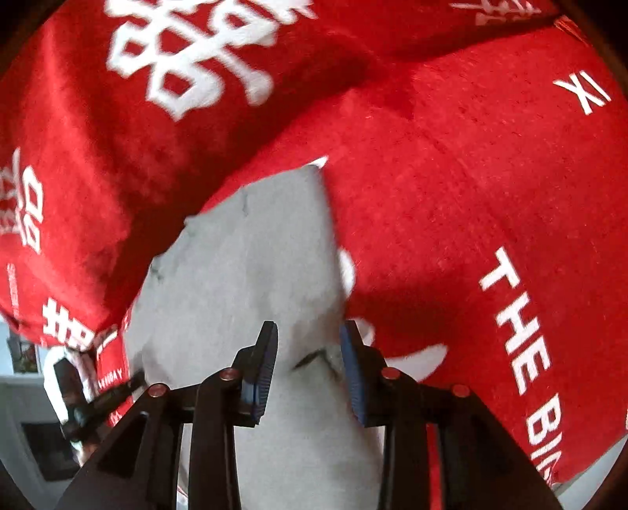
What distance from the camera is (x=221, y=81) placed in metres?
0.15

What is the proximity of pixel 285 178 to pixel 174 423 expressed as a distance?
0.20 meters

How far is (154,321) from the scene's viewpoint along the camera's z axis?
0.29 meters

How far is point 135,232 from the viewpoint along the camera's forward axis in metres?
0.26

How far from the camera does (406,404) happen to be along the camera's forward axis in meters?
0.06

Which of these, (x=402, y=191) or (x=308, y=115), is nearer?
(x=402, y=191)

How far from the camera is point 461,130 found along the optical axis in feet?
0.44

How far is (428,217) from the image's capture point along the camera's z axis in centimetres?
13.7

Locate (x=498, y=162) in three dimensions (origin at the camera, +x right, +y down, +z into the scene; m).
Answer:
(0.129, -0.070, 0.115)

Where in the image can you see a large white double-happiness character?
(196,51)

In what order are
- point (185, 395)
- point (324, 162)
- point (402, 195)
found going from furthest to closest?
point (324, 162) → point (402, 195) → point (185, 395)

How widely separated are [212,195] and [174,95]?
139mm

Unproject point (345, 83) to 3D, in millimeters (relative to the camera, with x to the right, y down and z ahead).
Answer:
(37, -183, 190)

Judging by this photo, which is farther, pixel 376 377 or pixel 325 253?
pixel 325 253

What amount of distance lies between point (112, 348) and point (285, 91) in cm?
75.5

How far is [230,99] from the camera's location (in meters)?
0.17

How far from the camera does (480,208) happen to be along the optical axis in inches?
4.69

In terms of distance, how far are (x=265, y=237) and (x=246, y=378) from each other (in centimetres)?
13.5
